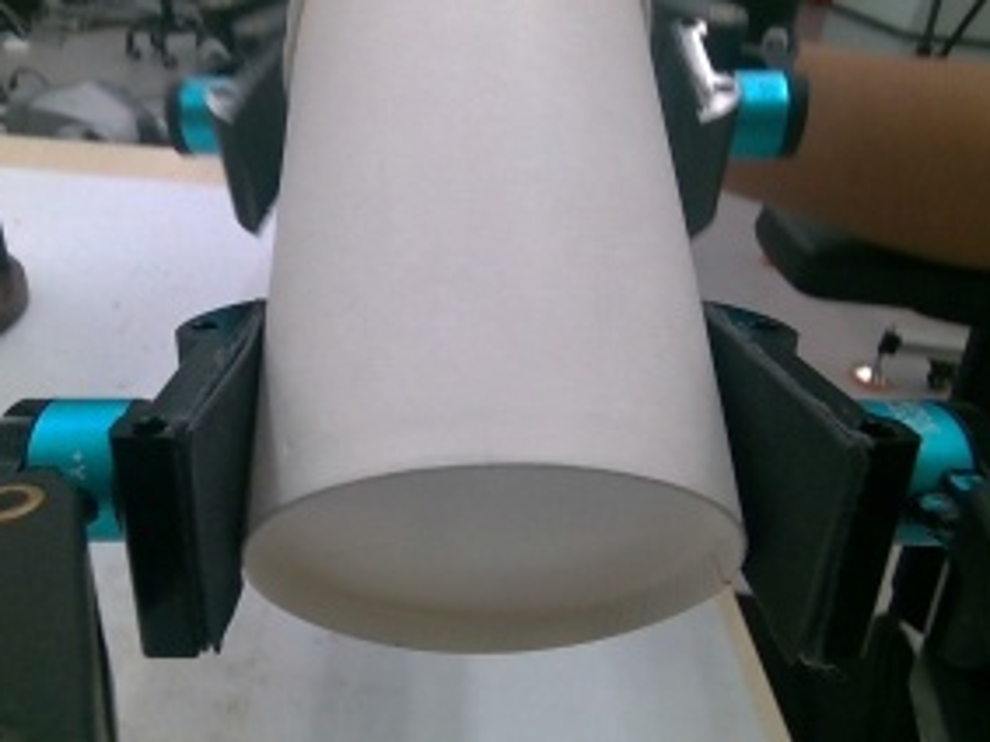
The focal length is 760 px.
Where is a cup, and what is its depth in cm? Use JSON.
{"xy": [474, 281], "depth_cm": 7.8}
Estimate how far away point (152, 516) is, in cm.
7.5
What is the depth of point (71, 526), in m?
0.067
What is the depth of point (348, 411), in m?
0.077
